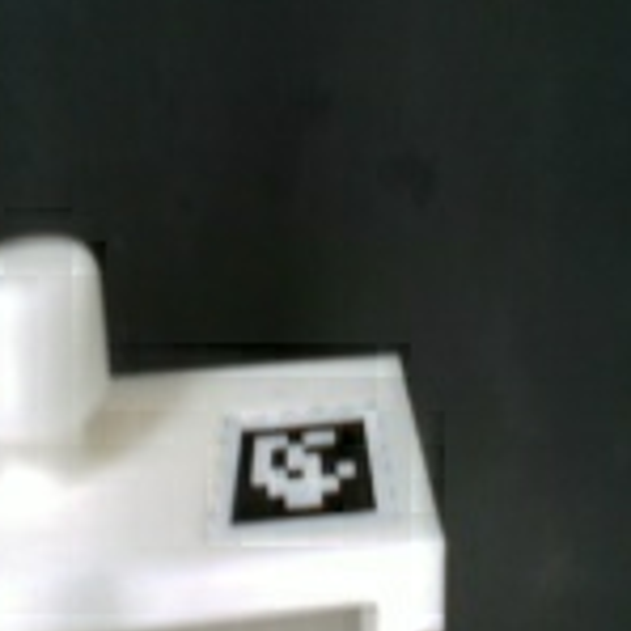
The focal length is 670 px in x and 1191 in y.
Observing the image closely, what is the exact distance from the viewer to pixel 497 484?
188 millimetres

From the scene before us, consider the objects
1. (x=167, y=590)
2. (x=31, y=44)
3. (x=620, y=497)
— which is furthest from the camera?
(x=620, y=497)

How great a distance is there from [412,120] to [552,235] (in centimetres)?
4.2

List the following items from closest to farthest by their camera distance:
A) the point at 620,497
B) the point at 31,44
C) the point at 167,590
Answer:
the point at 167,590
the point at 31,44
the point at 620,497

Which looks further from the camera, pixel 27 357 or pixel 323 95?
pixel 323 95

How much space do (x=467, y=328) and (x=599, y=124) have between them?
0.04 meters

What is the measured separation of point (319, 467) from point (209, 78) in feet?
0.27

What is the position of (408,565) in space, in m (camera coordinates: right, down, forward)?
(0.013, 0.019, 0.090)

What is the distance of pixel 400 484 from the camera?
0.10 metres

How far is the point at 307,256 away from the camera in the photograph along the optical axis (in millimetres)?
175

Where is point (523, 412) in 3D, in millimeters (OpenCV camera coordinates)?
(58, 15, 184)

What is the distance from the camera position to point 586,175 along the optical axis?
173mm

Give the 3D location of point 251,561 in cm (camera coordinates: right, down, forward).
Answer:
(-0.9, 1.9, 9.1)

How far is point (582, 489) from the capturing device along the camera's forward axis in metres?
0.19

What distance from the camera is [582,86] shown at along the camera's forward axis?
16.9cm

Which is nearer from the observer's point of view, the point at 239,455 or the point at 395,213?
the point at 239,455

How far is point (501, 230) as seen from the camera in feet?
0.57

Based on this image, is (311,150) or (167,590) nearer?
(167,590)

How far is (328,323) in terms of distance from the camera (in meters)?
0.18

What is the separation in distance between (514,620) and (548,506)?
23 millimetres

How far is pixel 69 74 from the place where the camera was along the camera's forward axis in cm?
16.6

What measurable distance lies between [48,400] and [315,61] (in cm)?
8.6

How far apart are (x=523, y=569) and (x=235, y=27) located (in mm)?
118
